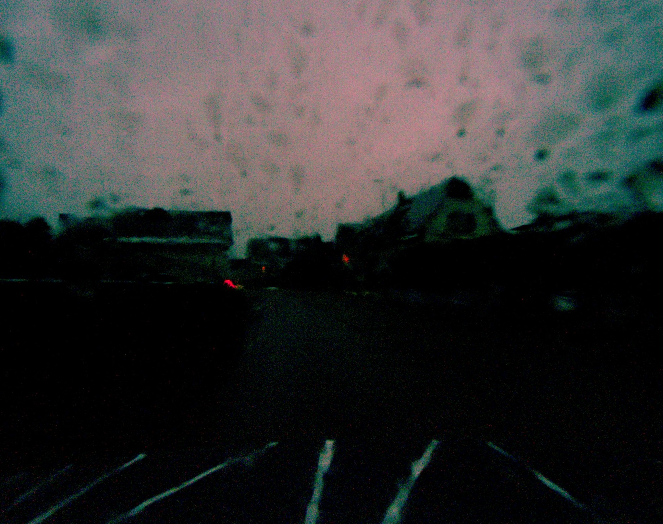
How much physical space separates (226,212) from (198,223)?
13.6 feet

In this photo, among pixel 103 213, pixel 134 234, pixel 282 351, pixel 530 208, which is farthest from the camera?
pixel 103 213

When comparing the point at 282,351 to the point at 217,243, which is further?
the point at 217,243

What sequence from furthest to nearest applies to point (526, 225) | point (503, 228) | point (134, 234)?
point (526, 225)
point (134, 234)
point (503, 228)

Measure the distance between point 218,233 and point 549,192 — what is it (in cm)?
3055

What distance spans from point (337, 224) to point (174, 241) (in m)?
38.0

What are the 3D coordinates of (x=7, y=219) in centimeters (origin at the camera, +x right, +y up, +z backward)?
(-2077, 268, -2011)

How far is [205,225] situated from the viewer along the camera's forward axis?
33.9 m

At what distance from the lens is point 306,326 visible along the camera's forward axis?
38.0 feet

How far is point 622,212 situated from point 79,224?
67446mm

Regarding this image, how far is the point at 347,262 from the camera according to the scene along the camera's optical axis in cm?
4004

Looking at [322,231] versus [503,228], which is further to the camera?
[322,231]

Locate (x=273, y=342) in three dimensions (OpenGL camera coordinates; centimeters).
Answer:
(-166, -230, -873)

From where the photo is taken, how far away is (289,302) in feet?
80.5

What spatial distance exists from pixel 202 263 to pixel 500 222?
27264 mm

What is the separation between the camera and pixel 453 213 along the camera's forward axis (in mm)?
21953

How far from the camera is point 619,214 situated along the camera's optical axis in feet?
119

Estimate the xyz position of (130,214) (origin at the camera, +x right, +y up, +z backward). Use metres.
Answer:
(-22.08, 5.05, -34.39)

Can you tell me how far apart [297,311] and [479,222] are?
14.4 meters

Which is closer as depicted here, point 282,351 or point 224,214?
point 282,351

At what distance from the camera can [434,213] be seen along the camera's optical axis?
71.6 feet

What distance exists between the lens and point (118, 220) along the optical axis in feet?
105

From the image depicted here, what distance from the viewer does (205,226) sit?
33.8 meters
